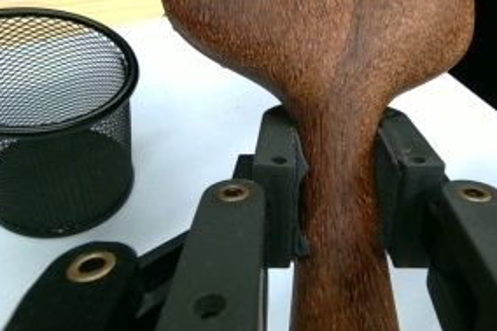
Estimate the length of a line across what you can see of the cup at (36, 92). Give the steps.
Physical size: about 12.6 cm
Edges: (36, 9), (36, 235)
Size in pixels = 235 - 9 = 226 px
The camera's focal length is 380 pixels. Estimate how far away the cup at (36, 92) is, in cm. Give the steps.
Distance from the camera = focal length * physical size / size in pixels = 380 * 12.6 / 226 = 21.2 cm
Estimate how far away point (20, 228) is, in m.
0.216
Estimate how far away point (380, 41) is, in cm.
8.4
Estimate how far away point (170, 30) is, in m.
0.381
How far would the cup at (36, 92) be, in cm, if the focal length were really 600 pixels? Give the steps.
Distance from the camera = focal length * physical size / size in pixels = 600 * 12.6 / 226 = 33.5 cm
